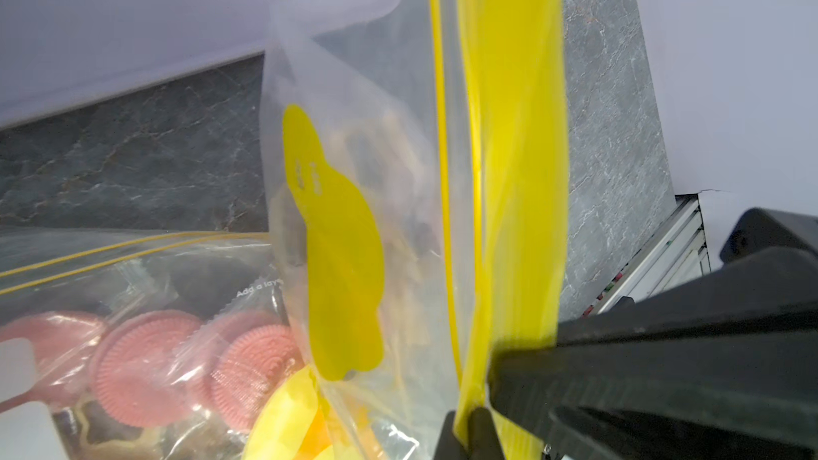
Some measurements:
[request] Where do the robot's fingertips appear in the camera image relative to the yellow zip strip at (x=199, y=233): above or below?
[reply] below
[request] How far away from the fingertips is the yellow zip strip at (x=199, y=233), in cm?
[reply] 16.1 cm
